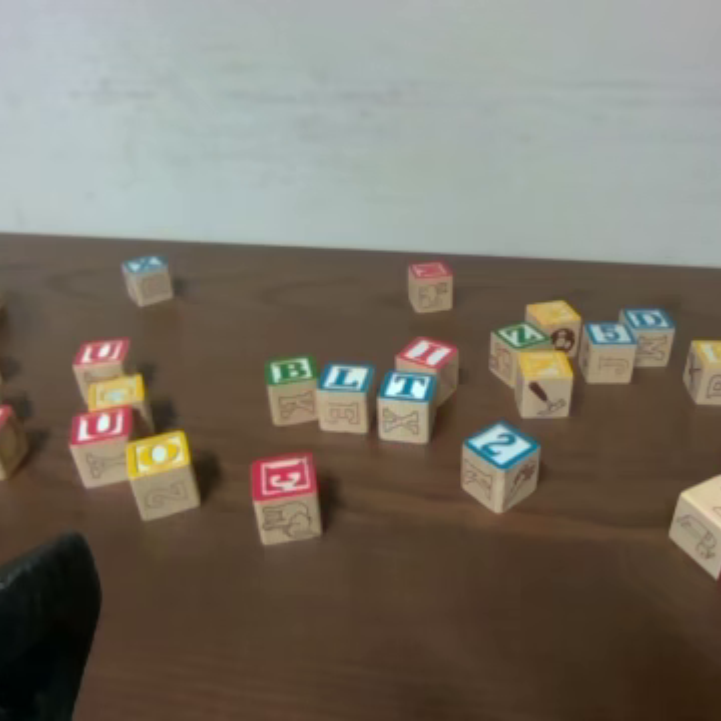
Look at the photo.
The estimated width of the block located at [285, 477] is 29 mm.
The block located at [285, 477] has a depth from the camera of 313 mm.
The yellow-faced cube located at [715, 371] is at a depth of 402 mm.
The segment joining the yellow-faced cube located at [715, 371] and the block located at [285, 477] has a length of 269 mm.
